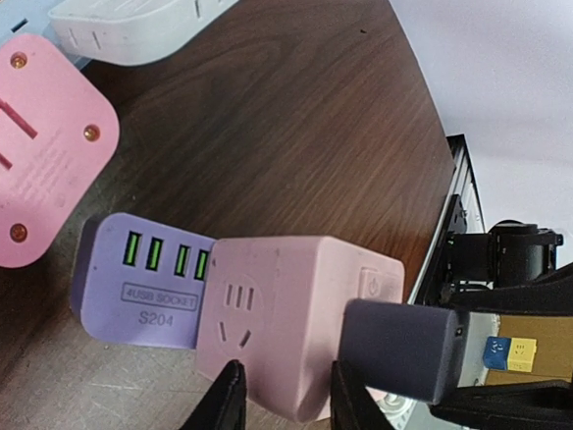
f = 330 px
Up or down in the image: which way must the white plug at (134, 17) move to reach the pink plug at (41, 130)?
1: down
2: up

1

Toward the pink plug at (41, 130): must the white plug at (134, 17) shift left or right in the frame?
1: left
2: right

1

